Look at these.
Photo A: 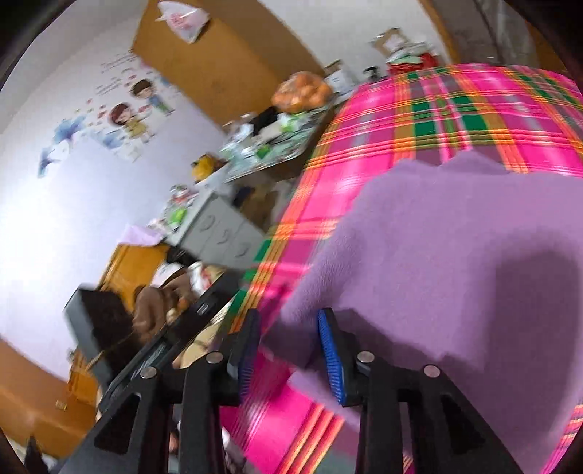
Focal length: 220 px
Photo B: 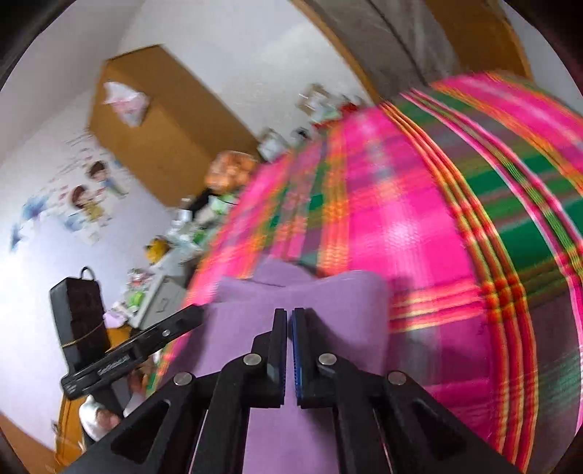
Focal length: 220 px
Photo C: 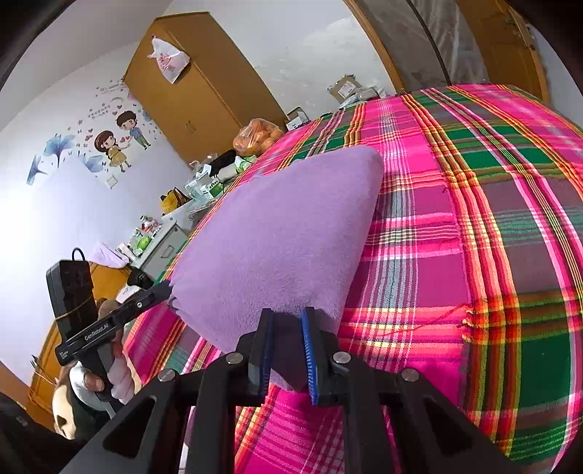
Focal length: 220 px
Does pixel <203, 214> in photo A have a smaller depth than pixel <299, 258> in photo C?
No.
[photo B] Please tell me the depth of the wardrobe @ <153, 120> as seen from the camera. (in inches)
41.9 inches.
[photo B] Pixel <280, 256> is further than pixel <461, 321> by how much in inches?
6.6 inches.
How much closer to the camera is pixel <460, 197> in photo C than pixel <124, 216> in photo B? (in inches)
52.9 inches.
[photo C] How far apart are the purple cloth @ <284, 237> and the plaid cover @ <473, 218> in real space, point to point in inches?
5.5 inches.
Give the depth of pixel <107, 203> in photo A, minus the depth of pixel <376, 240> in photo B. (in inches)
37.7 inches.
